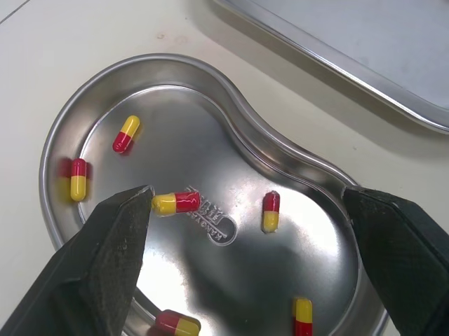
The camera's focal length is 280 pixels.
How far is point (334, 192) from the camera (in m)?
0.136
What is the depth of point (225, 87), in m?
0.140
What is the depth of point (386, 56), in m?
0.167
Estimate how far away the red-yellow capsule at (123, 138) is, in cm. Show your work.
Actual size ≈ 2.2 cm
Opposite edges: (117, 152), (135, 116)
Size in the image = √((135 − 117)² + (152 − 116)²) = 40 px
Depth = focal length × actual size ÷ size in the image = 280 × 2.2 ÷ 40 = 15.4 cm
